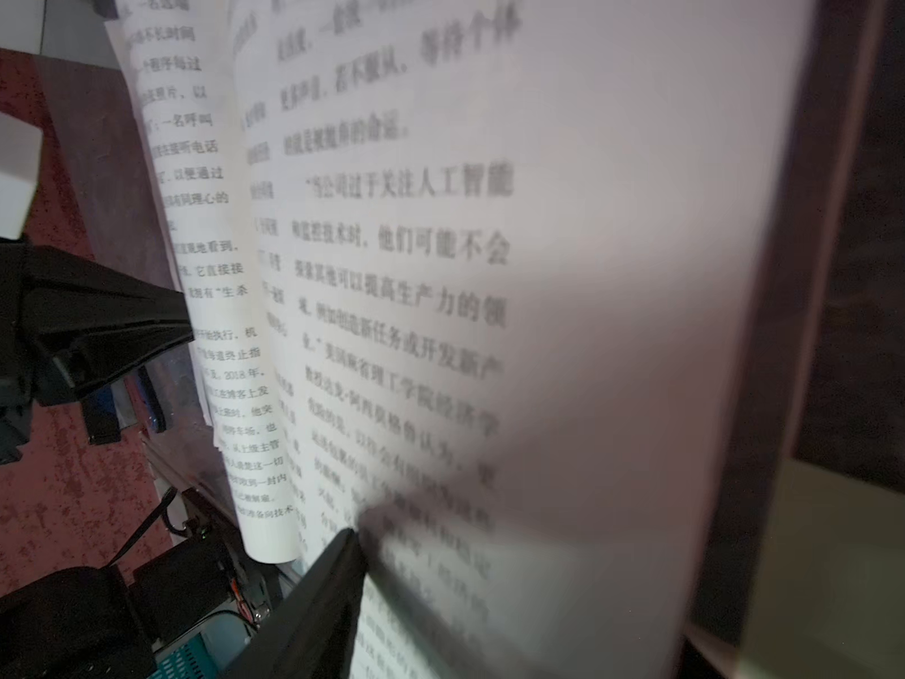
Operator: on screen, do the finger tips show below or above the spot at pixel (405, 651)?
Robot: Above
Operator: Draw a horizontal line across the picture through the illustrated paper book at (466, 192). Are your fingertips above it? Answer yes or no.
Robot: No
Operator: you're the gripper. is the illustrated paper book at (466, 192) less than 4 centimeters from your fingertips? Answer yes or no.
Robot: No
